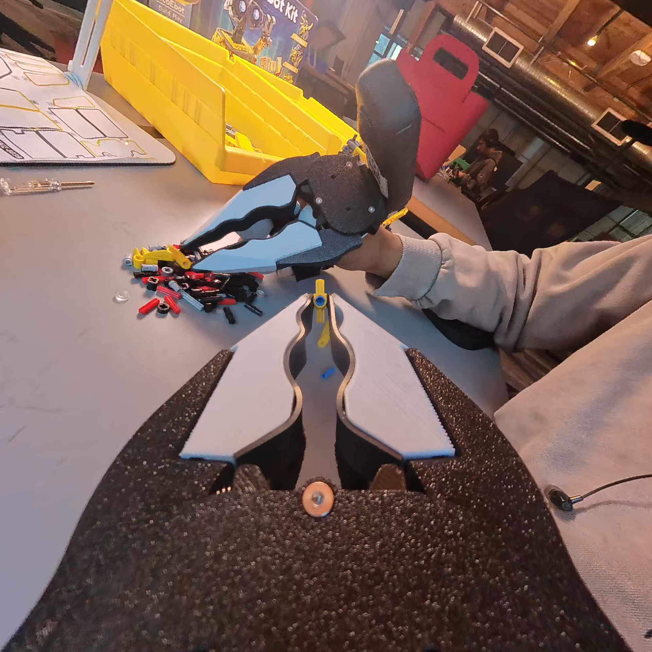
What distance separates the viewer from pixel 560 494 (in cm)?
19.4

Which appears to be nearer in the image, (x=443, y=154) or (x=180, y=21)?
(x=180, y=21)

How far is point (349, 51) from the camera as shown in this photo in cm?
381.7

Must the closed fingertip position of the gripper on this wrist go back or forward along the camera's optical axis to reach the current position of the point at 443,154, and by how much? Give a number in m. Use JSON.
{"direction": "forward", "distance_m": 0.771}

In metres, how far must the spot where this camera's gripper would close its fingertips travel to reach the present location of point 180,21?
0.600

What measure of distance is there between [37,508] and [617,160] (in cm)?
712.4

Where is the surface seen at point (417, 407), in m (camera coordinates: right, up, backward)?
(0.025, -0.023, -0.076)

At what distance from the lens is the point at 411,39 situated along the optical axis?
424.4 centimetres

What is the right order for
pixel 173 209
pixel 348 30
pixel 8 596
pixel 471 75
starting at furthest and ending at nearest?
pixel 348 30, pixel 471 75, pixel 173 209, pixel 8 596

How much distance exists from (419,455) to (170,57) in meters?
0.458

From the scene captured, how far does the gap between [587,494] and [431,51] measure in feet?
3.745

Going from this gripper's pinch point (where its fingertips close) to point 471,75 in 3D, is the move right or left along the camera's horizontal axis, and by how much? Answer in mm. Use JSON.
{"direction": "right", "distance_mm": 431}

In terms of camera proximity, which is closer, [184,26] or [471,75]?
[184,26]

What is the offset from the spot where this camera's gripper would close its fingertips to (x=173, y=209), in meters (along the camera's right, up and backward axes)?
(-0.158, 0.106, -0.130)

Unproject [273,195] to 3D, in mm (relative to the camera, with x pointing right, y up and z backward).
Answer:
(-42, 106, -221)

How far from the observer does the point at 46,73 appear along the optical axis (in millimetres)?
287

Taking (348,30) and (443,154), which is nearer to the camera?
(443,154)

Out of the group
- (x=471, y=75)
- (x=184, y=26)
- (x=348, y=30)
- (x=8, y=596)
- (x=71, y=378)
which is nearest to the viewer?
(x=8, y=596)

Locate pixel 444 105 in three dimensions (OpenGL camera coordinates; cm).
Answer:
(37.1, 69.5, -86.1)

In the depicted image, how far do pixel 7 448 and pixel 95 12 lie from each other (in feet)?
1.301

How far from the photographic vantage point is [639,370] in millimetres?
212

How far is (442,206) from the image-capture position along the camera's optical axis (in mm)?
806

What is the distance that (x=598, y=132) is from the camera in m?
4.542

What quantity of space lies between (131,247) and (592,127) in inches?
279.74

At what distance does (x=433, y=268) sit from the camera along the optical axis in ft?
1.060

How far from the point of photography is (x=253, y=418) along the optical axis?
0.072 meters
